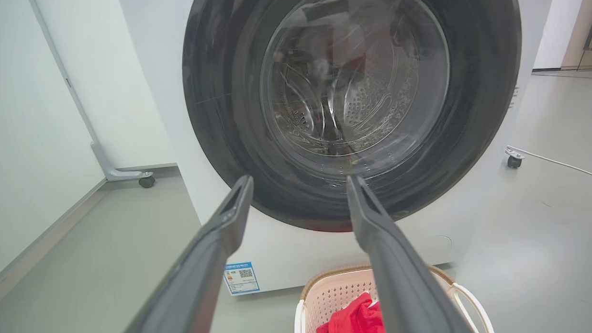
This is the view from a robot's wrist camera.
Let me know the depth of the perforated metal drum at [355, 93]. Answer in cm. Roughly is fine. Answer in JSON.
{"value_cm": 40}

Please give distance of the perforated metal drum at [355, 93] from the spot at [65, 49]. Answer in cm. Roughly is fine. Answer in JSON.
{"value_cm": 110}

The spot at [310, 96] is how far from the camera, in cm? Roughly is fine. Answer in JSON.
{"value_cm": 39}

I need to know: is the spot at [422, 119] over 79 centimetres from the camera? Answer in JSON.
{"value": false}

